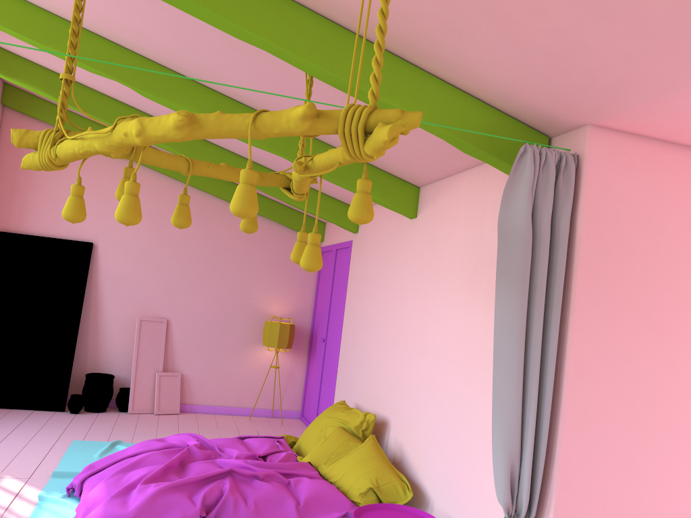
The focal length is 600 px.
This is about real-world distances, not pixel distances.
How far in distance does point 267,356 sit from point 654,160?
6.41m

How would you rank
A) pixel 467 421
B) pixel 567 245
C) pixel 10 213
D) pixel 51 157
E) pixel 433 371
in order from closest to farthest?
pixel 51 157
pixel 567 245
pixel 467 421
pixel 433 371
pixel 10 213

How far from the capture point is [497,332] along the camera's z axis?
3.24 m

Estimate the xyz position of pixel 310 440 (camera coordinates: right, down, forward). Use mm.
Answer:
(-337, 1662, 5686)

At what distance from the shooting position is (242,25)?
3.07 meters

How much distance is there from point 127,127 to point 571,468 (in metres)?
2.73

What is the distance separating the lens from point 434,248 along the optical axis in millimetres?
5009

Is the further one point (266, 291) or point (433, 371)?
point (266, 291)

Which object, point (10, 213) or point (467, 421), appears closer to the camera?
point (467, 421)

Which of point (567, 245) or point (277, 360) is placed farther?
point (277, 360)

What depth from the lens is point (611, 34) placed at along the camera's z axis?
247 centimetres

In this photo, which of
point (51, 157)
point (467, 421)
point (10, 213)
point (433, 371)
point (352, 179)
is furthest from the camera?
point (10, 213)

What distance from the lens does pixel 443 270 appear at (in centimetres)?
478

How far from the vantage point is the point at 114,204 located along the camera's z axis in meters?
8.23

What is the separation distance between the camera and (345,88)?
3296 mm

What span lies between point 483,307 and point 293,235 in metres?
5.17

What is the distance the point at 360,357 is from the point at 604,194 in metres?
3.75

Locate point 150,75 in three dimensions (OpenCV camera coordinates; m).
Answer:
(-1.59, -1.55, 4.86)

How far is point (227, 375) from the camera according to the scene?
8593 mm

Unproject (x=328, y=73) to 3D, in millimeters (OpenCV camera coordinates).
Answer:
(-88, -1027, 3199)

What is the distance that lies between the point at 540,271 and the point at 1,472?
4836 mm

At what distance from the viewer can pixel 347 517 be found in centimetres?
439

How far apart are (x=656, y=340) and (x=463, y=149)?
1521 millimetres
